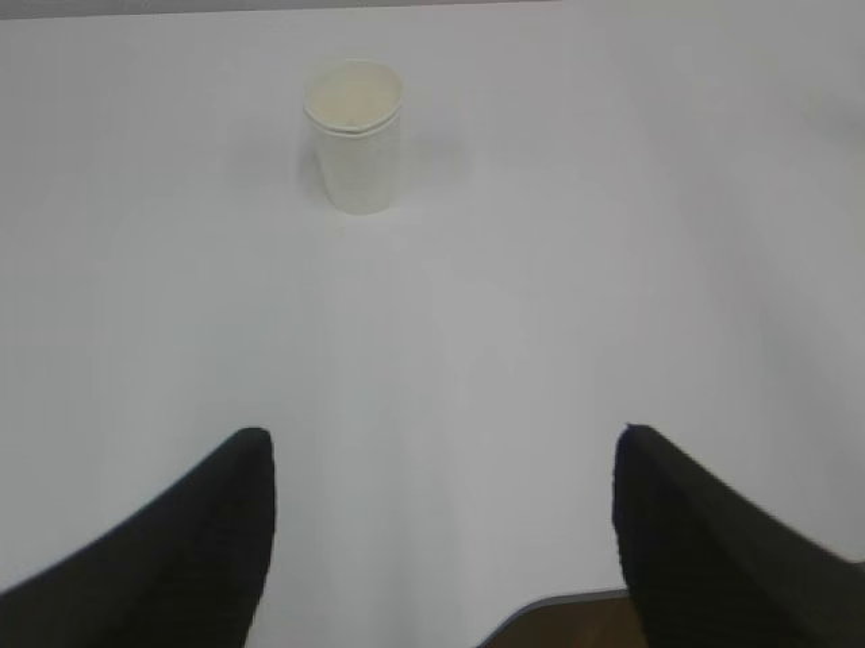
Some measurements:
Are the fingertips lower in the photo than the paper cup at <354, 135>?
yes
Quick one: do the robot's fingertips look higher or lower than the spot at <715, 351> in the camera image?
lower
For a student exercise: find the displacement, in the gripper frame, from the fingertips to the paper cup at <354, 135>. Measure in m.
left by 0.054 m; up by 0.020 m; forward by 0.332 m
